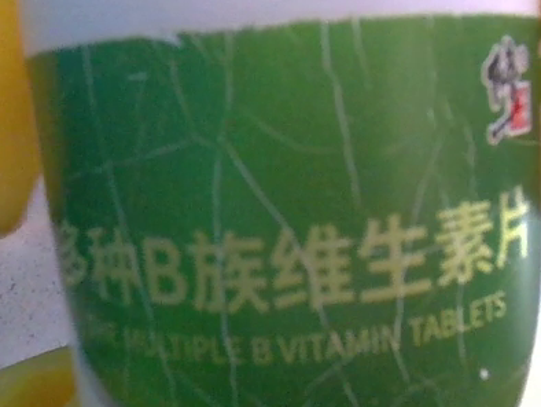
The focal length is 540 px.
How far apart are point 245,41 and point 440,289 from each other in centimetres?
2.6

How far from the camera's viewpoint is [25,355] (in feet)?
1.33

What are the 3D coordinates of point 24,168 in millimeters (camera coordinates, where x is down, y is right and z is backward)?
(-4, -27, -61)

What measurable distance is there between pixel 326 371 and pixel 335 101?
0.075ft

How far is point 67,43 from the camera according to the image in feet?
0.15

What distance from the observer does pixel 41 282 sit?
0.47 meters

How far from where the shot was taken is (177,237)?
45 millimetres

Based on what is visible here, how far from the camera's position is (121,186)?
0.150ft

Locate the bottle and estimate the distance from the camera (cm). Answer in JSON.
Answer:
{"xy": [283, 239], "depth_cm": 4.3}

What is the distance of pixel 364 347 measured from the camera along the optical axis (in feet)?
0.15

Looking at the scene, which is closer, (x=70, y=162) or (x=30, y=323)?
(x=70, y=162)

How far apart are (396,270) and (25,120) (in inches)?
1.68

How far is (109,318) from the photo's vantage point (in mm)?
50

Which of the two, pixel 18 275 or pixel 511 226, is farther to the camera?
pixel 18 275

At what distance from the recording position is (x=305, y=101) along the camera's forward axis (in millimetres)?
41

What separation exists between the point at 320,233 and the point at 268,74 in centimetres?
1.3

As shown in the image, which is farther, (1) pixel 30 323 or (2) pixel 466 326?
(1) pixel 30 323

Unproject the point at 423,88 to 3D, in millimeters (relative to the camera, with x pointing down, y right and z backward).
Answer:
(-9, 12, -41)
